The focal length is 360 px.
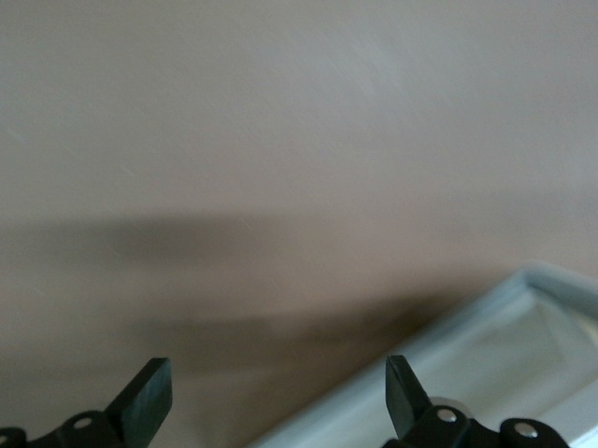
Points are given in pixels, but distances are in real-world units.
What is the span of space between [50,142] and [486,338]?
1.000ft

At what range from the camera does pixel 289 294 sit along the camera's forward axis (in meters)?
0.25

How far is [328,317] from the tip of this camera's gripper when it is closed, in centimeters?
9.4

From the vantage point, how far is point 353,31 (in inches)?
8.49

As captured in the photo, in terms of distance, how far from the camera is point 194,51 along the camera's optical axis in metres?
0.21

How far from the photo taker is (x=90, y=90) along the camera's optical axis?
20.8cm

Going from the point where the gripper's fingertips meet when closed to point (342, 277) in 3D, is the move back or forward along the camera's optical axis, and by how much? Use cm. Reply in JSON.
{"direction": "forward", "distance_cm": 8.4}

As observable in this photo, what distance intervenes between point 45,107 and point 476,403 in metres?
0.32

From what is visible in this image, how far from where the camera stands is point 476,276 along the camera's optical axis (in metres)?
0.26

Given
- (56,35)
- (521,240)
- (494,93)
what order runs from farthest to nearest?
1. (521,240)
2. (494,93)
3. (56,35)

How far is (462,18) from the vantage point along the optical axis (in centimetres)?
22.0

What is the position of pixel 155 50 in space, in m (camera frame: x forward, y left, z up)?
(0.207, 0.084, 0.102)

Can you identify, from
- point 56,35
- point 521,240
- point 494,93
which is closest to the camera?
point 56,35

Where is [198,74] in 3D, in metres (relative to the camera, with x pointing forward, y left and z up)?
(0.212, 0.061, 0.091)

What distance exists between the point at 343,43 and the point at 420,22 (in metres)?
0.05

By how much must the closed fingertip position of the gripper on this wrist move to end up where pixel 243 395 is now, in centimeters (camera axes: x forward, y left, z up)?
(9.6, 3.2, -5.9)

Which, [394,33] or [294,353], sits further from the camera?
[294,353]

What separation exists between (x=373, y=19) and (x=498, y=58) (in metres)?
0.09

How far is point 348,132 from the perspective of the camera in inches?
8.98

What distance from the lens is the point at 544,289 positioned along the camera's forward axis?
24.5 centimetres

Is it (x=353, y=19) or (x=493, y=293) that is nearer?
(x=353, y=19)

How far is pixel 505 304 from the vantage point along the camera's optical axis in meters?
0.25

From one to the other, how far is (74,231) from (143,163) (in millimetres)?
62

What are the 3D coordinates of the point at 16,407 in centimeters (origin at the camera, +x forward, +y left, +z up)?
(24.5, 19.4, -12.2)

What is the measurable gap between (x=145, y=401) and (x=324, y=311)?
0.473ft

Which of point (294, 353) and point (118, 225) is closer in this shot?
point (118, 225)

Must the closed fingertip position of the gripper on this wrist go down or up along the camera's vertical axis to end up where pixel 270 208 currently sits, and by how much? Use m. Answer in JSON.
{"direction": "up", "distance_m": 0.075}
